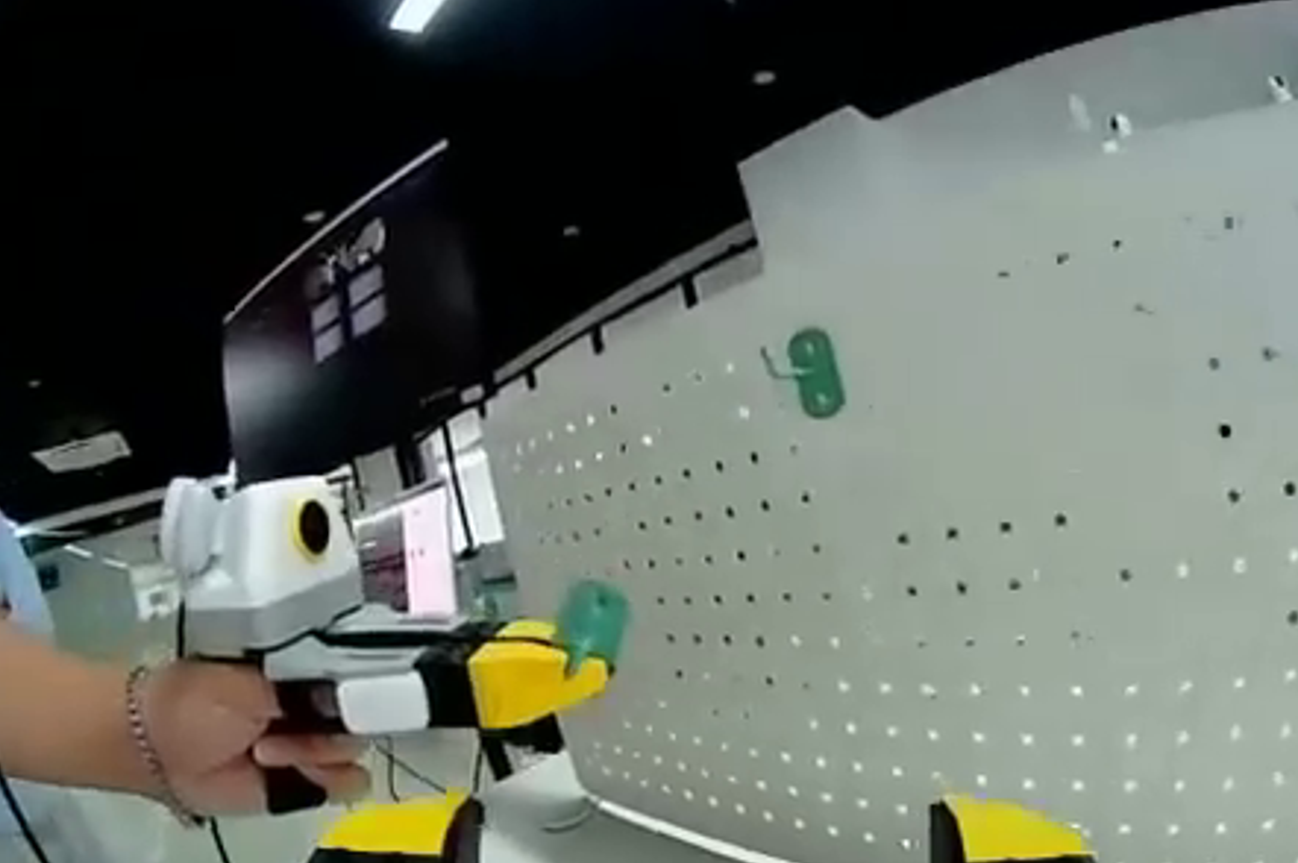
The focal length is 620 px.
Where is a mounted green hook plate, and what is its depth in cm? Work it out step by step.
Pixel: (811, 350)
Opposite edges: (790, 338), (832, 416)
Size in pixels = √((832 − 790)² + (416 − 338)²) = 89 px
Real size ≈ 4.4 cm
Distance from the camera = focal length × real size / size in pixels = 620 × 4.4 / 89 = 30.7 cm
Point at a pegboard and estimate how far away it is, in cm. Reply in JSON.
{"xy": [1164, 544], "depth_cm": 19.6}
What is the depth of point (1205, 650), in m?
0.187
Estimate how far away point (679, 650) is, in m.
0.406
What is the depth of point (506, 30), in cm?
184.8
